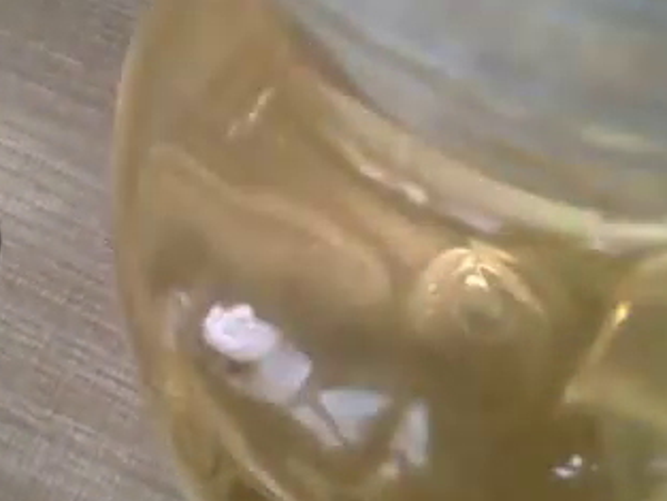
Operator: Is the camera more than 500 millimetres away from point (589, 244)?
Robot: No
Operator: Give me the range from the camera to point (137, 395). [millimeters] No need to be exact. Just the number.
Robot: 166
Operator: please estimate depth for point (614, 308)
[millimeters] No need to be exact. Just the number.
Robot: 191
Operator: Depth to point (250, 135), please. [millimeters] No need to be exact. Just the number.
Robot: 185
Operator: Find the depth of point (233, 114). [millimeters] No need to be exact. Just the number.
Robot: 187
